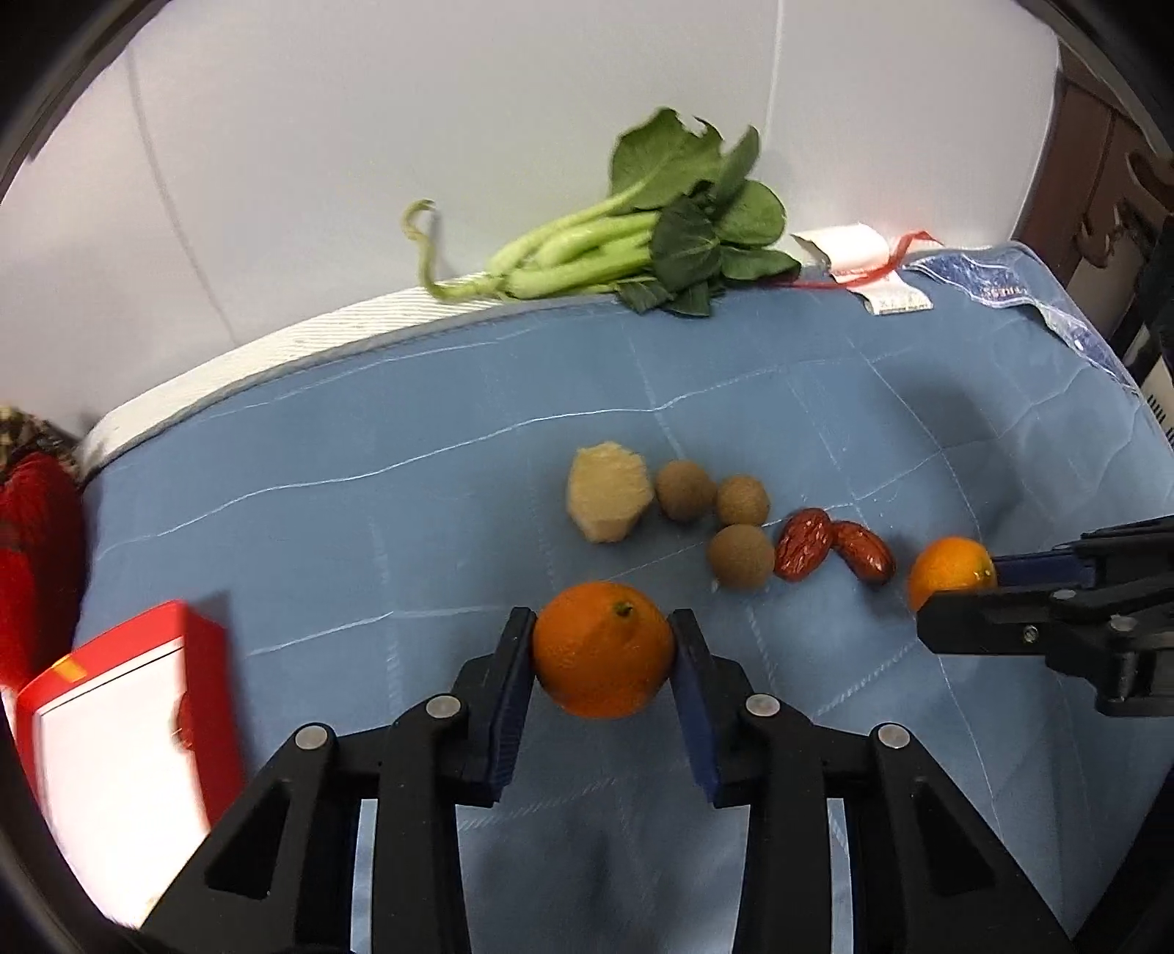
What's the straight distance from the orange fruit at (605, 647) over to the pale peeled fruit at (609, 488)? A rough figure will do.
7cm

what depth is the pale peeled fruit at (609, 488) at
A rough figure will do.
15cm

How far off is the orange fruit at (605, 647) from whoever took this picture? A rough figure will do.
9cm

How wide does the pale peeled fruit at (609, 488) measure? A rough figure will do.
3cm

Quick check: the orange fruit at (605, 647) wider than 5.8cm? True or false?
false

